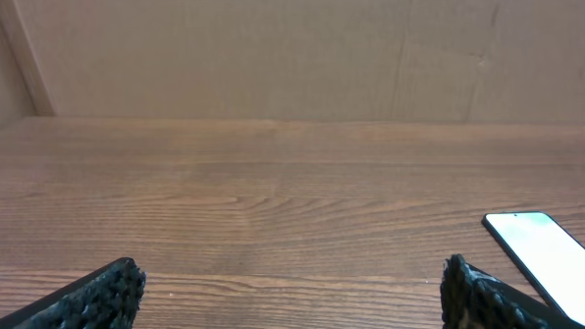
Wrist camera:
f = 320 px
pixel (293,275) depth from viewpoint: 30 centimeters
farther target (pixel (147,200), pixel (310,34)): pixel (310,34)
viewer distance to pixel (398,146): 52 centimeters
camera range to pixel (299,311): 27 centimeters
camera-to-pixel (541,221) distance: 35 centimeters
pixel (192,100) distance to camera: 62 centimeters
